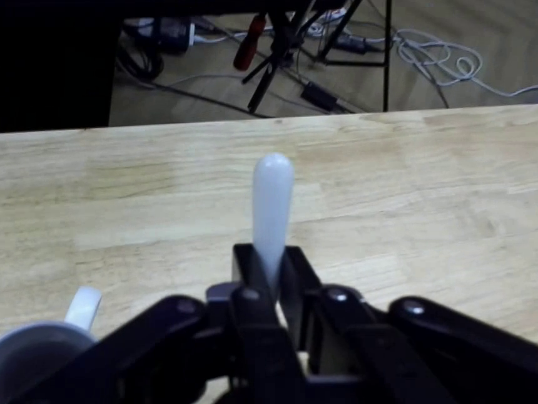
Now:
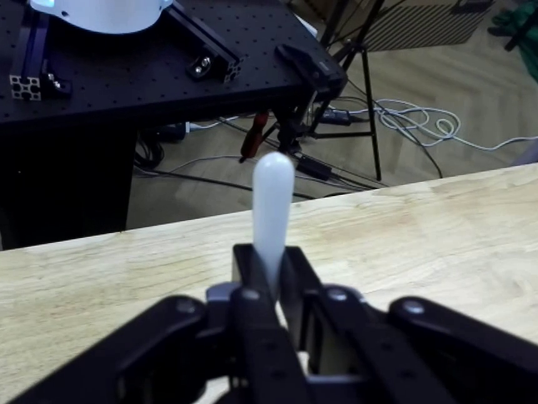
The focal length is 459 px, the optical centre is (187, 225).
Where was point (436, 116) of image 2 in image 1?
[458, 53]
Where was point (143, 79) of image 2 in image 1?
out of view
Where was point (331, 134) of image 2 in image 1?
[343, 62]
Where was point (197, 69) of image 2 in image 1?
out of view
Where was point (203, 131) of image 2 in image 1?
[208, 45]
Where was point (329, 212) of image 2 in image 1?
[311, 131]
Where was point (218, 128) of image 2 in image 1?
[224, 43]
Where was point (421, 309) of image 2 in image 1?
on the gripper
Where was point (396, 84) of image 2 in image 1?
[421, 12]
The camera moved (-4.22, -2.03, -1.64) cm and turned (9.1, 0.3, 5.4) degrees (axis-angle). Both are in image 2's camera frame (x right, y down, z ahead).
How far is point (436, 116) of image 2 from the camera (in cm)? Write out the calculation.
Match in image 1: (458, 53)
Lens distortion: small
Corrected for the turn = (458, 53) rotated by (-9.1, -0.3, -5.4) degrees = (429, 109)
Parallax in x = 429 − 436 = -7 px, too small to triangulate
Depth ≈ 196.8 cm
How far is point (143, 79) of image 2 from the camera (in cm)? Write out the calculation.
Match in image 1: out of view, so can't triangulate
Depth ≈ 56.7 cm
